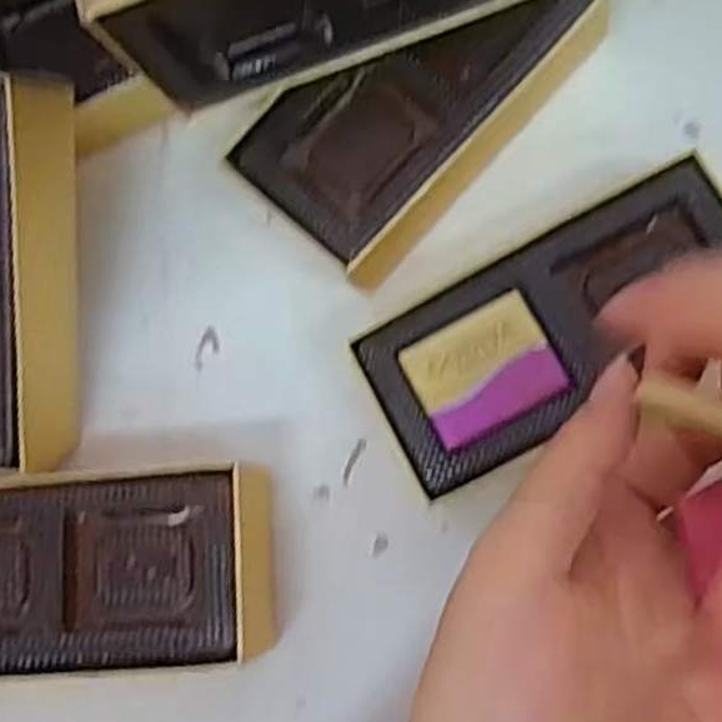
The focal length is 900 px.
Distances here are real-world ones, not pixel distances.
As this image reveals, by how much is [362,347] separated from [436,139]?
0.069 m

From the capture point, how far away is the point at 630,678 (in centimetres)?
20.2

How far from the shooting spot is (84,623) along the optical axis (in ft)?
0.893

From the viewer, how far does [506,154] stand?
11.16 inches

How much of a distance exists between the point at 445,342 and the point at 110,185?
13.5 centimetres

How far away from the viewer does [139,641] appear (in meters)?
0.272

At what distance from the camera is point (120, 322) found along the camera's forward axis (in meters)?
0.306

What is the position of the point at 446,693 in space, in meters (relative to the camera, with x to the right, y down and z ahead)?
(0.018, 0.069, 0.187)

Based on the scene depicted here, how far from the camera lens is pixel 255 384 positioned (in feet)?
0.977

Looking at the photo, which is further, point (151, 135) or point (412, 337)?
point (151, 135)

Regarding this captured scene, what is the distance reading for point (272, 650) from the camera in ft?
0.934

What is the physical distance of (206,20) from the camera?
257 millimetres

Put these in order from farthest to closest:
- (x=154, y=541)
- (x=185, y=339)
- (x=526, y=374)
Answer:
(x=185, y=339)
(x=154, y=541)
(x=526, y=374)

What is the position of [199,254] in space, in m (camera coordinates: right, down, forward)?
(-0.053, -0.036, 0.306)

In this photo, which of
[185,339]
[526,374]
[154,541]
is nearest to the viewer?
[526,374]

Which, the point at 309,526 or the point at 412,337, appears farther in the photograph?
the point at 309,526

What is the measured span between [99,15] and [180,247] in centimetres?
9.3

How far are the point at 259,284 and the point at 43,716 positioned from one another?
0.504 feet

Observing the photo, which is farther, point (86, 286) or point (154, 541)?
point (86, 286)

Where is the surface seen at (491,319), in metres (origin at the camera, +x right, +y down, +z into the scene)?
(0.037, -0.012, 0.252)

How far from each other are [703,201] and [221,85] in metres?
0.143

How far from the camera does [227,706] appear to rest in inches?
11.22

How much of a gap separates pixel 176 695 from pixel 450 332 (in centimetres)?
14.2
